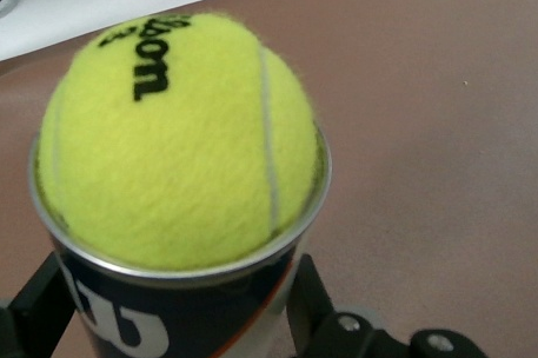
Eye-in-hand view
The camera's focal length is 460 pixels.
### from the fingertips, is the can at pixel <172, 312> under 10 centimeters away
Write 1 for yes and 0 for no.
1

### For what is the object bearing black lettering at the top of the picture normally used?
Playing tennis

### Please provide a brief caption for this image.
Tennis ball atop an open can

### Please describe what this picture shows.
A yellow-green tennis ball sits in the open top of a can with a dark label, held between black gripper fingers above a brown surface.

